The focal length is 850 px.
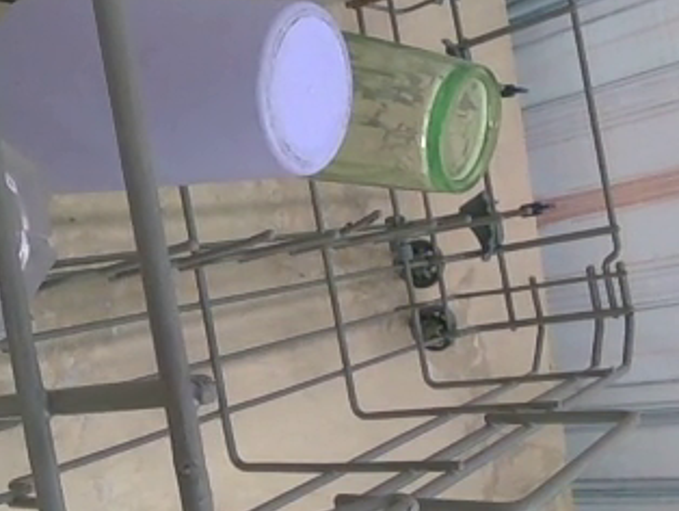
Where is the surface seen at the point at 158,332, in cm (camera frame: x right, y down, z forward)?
(-2.7, 1.2, 12.6)

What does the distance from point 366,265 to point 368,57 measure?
0.749 feet

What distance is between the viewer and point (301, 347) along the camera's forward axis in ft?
1.727

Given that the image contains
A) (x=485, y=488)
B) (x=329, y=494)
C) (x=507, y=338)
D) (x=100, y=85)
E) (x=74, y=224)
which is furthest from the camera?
(x=507, y=338)

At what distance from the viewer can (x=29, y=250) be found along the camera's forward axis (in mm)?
221

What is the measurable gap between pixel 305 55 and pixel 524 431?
0.218m

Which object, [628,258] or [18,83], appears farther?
[628,258]

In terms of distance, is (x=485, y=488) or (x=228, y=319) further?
(x=485, y=488)

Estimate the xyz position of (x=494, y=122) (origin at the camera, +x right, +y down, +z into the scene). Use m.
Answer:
(0.073, -0.063, 0.408)

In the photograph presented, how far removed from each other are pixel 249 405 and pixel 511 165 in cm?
46.0

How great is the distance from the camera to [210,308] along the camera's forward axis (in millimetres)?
444

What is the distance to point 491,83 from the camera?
0.400 metres

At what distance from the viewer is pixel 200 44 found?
284 mm

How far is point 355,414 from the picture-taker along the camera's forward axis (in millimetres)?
530

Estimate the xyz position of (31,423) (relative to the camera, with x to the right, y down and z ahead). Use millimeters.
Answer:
(-55, 30, 145)

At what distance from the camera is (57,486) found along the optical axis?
5.75 inches

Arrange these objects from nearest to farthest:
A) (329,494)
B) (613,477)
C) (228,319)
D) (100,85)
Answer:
(100,85) → (228,319) → (329,494) → (613,477)

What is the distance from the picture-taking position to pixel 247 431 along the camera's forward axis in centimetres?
47.6

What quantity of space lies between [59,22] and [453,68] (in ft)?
0.566

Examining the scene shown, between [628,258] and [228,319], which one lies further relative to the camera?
[628,258]

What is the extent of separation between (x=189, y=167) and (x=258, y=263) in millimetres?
202

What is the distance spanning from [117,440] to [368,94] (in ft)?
0.667

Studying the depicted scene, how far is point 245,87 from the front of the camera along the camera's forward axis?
277 mm
